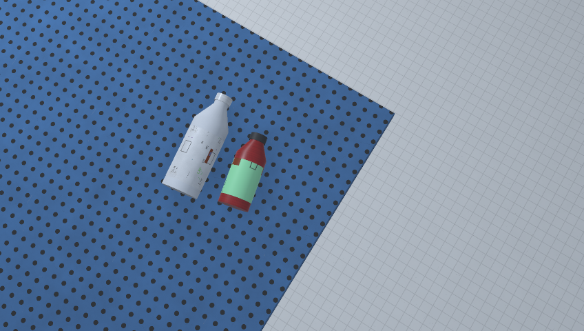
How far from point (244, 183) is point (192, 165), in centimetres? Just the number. 9.3
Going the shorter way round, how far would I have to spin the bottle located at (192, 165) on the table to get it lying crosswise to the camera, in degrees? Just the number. 66
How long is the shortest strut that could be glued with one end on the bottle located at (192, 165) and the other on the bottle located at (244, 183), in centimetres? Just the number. 2.9
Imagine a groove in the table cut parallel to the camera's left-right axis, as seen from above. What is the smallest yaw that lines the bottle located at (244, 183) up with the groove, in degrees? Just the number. 71
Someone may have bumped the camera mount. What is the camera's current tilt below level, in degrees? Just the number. 78
